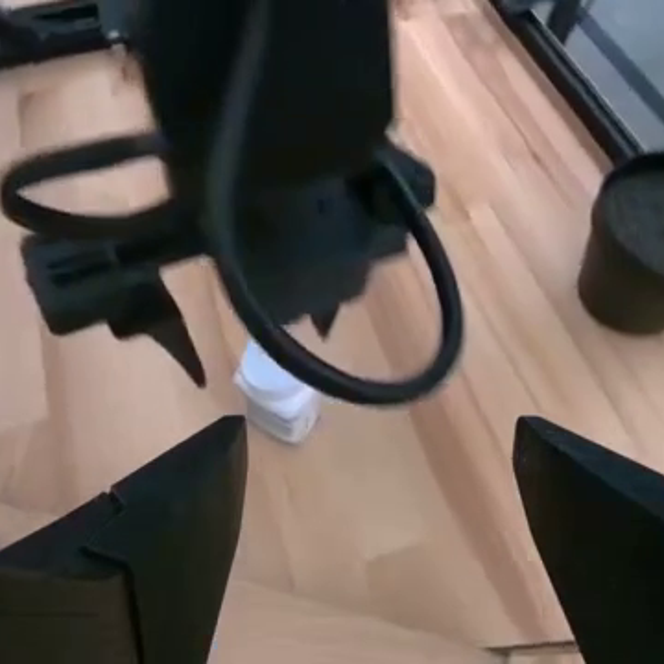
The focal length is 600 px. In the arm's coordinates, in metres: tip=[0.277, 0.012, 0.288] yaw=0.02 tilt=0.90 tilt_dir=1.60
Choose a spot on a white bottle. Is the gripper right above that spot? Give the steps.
White bottle: pixel (281, 397)
Where the gripper would land: (356, 610)
Error right in the picture ≈ -0.045 m
Error up in the picture ≈ 0.118 m
Picture right, in the arm's axes = (cos(yaw), sin(yaw)) = (cos(0.02), sin(0.02)) = (1.000, 0.020)
Picture up, in the arm's axes = (-sin(yaw), cos(yaw)) = (-0.020, 1.000)
Move = error right × picture right + error up × picture up = -0.045 × (1.000, 0.020) + 0.118 × (-0.020, 1.000) = (-0.047, 0.117) m
Target = tip + move = (0.277, 0.012) + (-0.047, 0.117) = (0.230, 0.129) m
Distance to move = √((-0.047)² + 0.117²) = 0.126 m
Lined up (within 0.02 m)? 0.126 ≥ 0.02, so no
